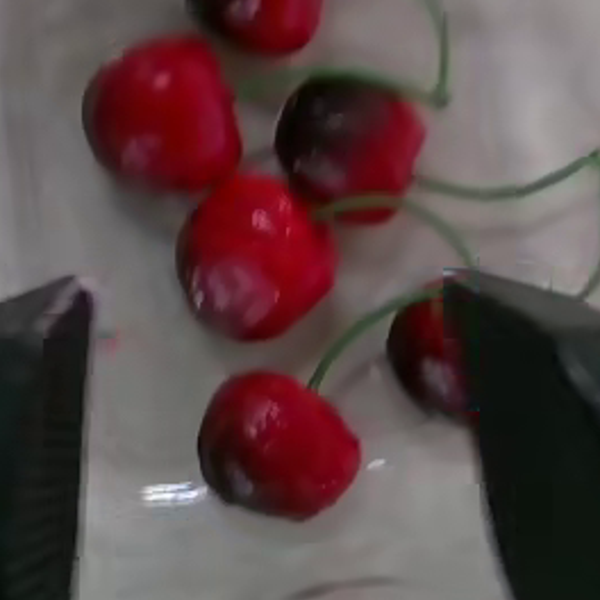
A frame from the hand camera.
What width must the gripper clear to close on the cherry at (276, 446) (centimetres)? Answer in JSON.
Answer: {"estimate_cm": 3.2}
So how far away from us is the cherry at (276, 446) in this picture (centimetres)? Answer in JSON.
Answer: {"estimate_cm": 17.1}
